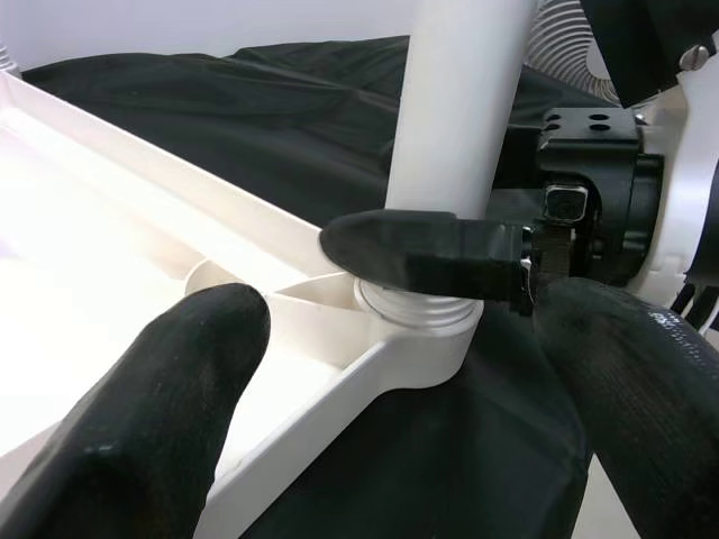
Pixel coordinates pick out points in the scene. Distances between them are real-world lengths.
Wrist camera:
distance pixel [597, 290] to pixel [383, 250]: 7.7 cm
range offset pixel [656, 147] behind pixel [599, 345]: 4.2 cm
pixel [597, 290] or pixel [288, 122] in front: pixel [597, 290]
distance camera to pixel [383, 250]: 15.0 cm
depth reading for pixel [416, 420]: 20.4 cm
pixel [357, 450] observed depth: 18.8 cm
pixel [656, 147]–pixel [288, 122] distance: 41.2 cm
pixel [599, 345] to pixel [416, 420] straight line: 13.9 cm
